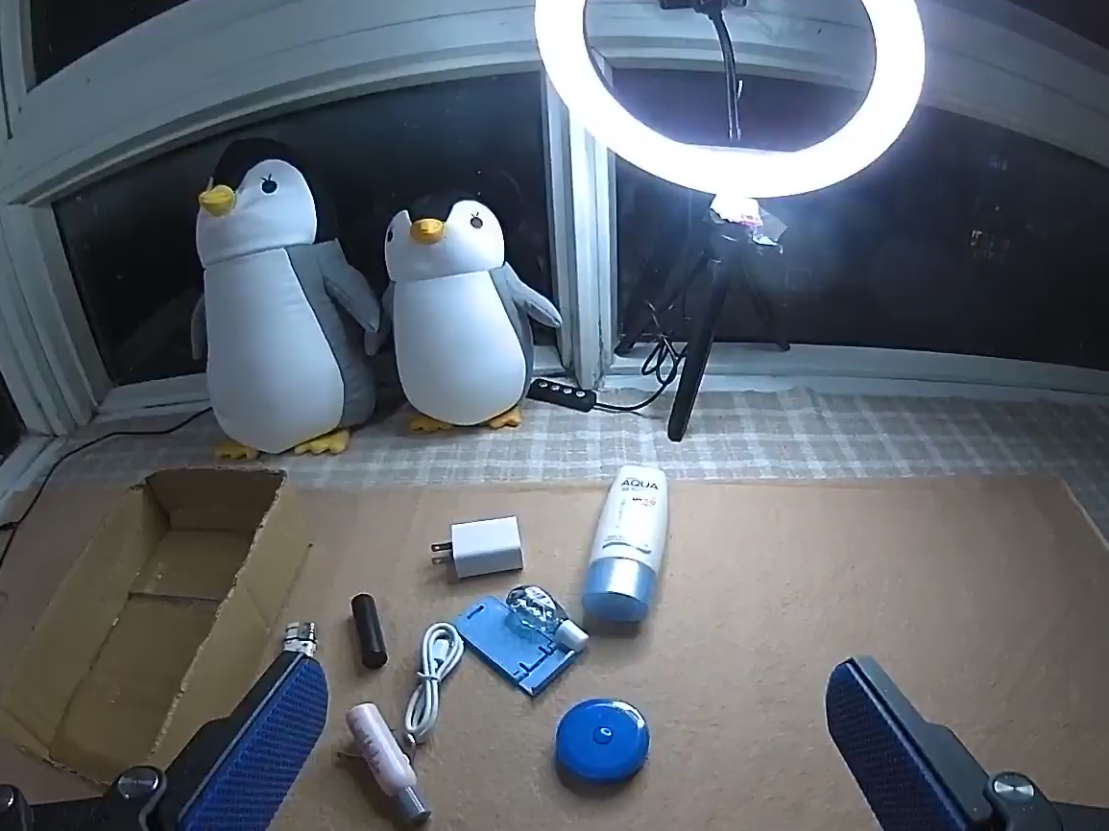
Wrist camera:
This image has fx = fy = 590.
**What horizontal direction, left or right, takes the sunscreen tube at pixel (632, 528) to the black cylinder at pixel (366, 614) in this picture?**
left

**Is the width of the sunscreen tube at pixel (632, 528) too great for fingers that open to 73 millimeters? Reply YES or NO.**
NO

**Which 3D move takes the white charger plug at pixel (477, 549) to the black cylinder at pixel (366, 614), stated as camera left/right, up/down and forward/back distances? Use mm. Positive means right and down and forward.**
-70, 41, -32

